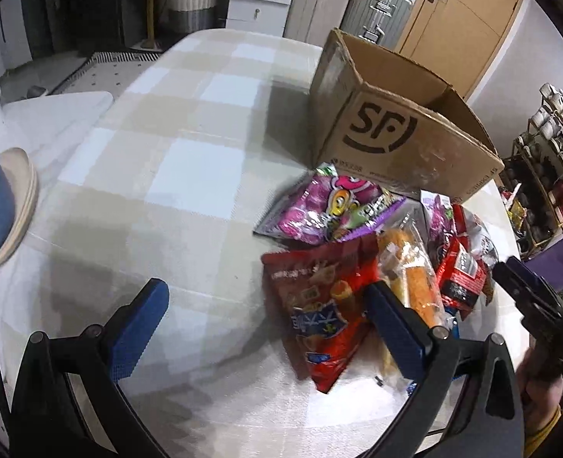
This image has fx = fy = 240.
Depth reading at the point at (177, 311)?
Options: 0.217 meters | 0.131 meters | 0.357 meters | 0.588 meters
Answer: 0.131 meters
What's the camera's distance to the point at (192, 256)?
Options: 0.040 meters | 0.150 meters | 0.078 meters | 0.021 meters
Answer: 0.150 meters
Looking at this photo, what's the depth of the point at (351, 318)?
Options: 0.111 meters | 0.466 meters | 0.228 meters
Answer: 0.111 meters
Depth estimate for the point at (91, 147), please.
Options: 0.081 meters | 0.164 meters
Answer: 0.164 meters
How far into the scene is the point at (132, 34), counting from the camera?
Options: 0.896 meters | 0.637 meters
Answer: 0.896 meters
depth of the point at (363, 219)
Options: 0.315 meters | 0.152 meters | 0.073 meters
Answer: 0.152 meters
The point at (351, 318) is how far from the point at (363, 219)?
Options: 0.037 meters | 0.069 meters
Answer: 0.069 meters
